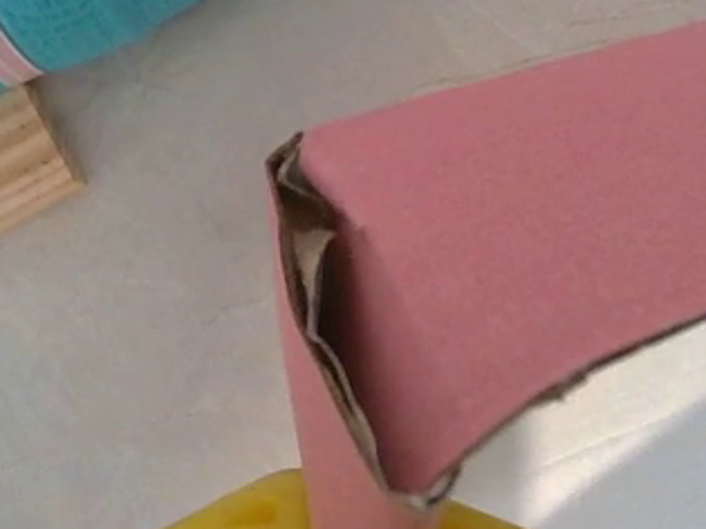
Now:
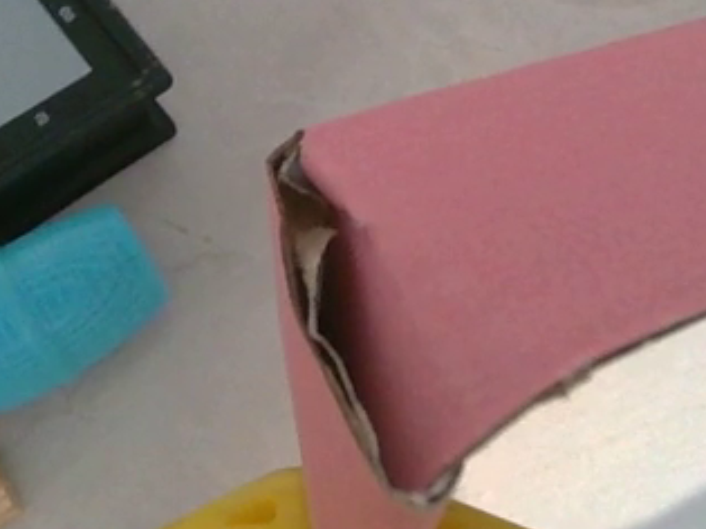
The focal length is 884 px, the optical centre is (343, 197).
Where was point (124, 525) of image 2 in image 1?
[200, 210]
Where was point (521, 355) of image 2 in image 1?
on the gripper
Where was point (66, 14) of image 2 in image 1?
out of view
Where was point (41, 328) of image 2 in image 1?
out of view
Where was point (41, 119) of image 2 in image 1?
out of view
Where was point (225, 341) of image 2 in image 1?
[323, 8]
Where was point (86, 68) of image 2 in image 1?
out of view
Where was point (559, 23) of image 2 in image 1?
out of view
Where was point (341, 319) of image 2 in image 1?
on the gripper
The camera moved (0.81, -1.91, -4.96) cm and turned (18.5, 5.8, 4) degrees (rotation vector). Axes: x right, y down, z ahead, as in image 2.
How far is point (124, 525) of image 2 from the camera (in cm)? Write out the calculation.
Same point in image 1: (200, 210)
Lens distortion: small
Corrected for the turn = (200, 210) rotated by (-18.5, -5.8, -4) degrees = (106, 526)
Shift in x = 106 - 124 = -18 px
Pixels from centre = 106 - 343 = -237 px
Depth = (focal length * move right - pixels from centre * move ahead) / shift = (884 * 0.81 - (-237) * (-4.96)) / (-18) = (716.04 - 1175.52) / (-18) = -459.48 / (-18) = 25.5 cm
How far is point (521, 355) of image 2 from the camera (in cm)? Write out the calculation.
Same point in image 1: it moves with the camera, so can't triangulate
Depth by eye: about 5.1 cm
